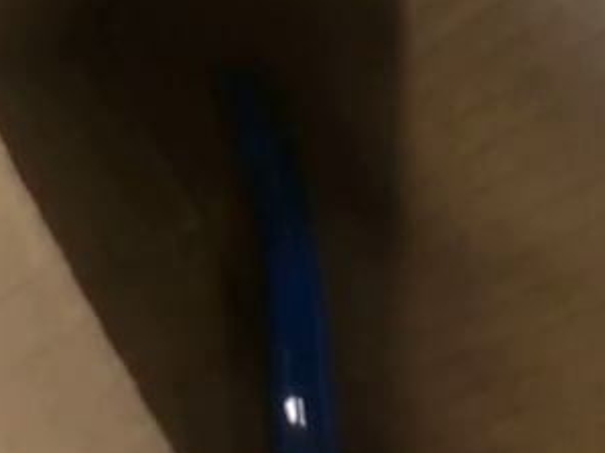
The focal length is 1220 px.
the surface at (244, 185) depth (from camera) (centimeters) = 27.7
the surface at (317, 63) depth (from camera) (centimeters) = 25.5
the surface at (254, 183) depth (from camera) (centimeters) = 27.2
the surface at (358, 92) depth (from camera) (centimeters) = 25.0
